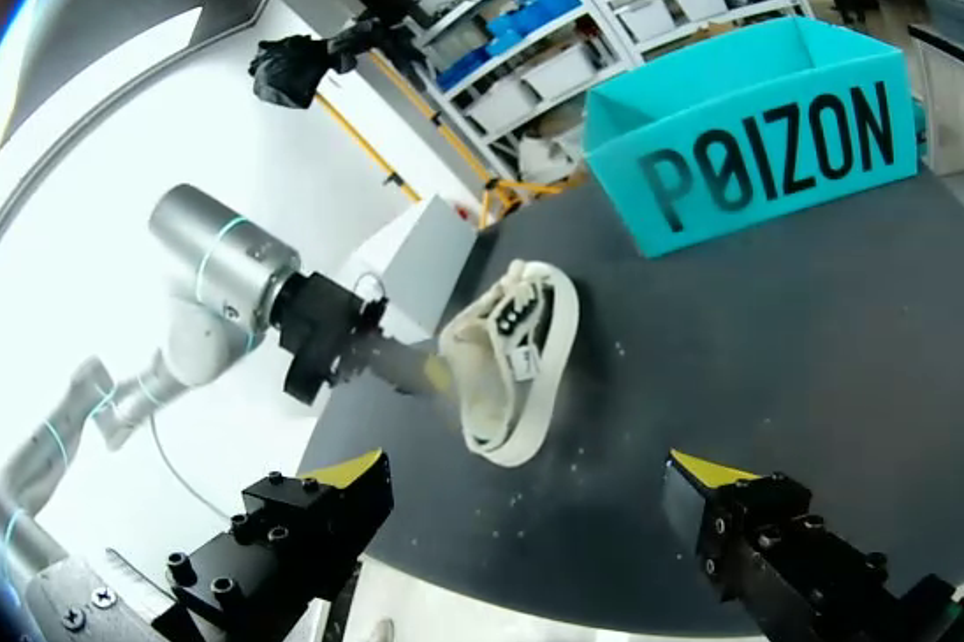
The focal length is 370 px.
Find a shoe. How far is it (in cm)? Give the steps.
Pixel: (505, 347)
Edges: (440, 340), (562, 375)
Size in the image = sqrt((562 - 440)^2 + (375 - 340)^2) = 127 px
Actual size: about 13.8 cm
Depth = focal length * actual size / size in the image = 370 * 13.8 / 127 = 40.2 cm
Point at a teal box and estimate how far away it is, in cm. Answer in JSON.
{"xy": [783, 115], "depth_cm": 24.9}
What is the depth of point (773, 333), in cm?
27.6
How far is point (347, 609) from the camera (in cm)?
127.6
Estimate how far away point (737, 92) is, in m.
0.25
